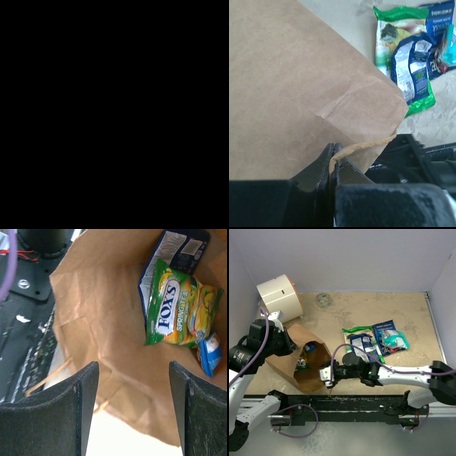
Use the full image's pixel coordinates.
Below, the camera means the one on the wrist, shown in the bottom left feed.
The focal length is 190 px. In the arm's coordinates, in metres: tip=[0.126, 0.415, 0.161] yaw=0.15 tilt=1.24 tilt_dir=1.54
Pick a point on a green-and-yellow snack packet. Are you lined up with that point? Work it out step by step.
Green-and-yellow snack packet: at (182, 310)
Where the gripper would land if it went straight down: (90, 382)
Error right in the picture ≈ 0.145 m
Error up in the picture ≈ 0.129 m
Picture right, in the arm's axes = (cos(yaw), sin(yaw)) = (cos(0.15), sin(0.15)) = (0.989, 0.149)
Picture up, in the arm's axes = (-sin(yaw), cos(yaw)) = (-0.149, 0.989)
Move = error right × picture right + error up × picture up = 0.145 × (0.989, 0.149) + 0.129 × (-0.149, 0.989) = (0.124, 0.149) m
New position = tip + move = (0.126, 0.415) + (0.124, 0.149) = (0.250, 0.564) m
Distance to move = √(0.124² + 0.149²) = 0.194 m
Lined up (within 0.02 m)? 0.194 ≥ 0.02, so no
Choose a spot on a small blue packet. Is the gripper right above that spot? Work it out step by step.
Small blue packet: at (210, 354)
Where the gripper would land if it went straight down: (90, 382)
Error right in the picture ≈ 0.179 m
Error up in the picture ≈ 0.046 m
Picture right, in the arm's axes = (cos(yaw), sin(yaw)) = (cos(0.15), sin(0.15)) = (0.989, 0.149)
Picture up, in the arm's axes = (-sin(yaw), cos(yaw)) = (-0.149, 0.989)
Move = error right × picture right + error up × picture up = 0.179 × (0.989, 0.149) + 0.046 × (-0.149, 0.989) = (0.170, 0.072) m
New position = tip + move = (0.126, 0.415) + (0.170, 0.072) = (0.296, 0.487) m
Distance to move = √(0.170² + 0.072²) = 0.185 m
Lined up (within 0.02 m)? 0.185 ≥ 0.02, so no
